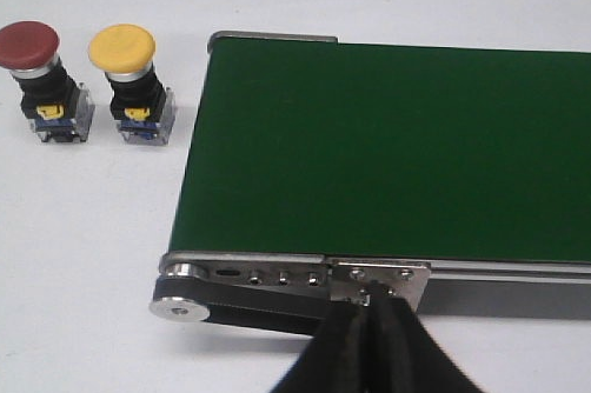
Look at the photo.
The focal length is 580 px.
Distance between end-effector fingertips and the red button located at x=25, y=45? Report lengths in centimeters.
That's about 32.5 centimeters.
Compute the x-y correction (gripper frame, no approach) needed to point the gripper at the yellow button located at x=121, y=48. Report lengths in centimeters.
Shift 13.9 centimeters to the left and 3.8 centimeters up.
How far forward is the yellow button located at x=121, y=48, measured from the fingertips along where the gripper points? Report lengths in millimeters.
260 millimeters in the pointing direction.
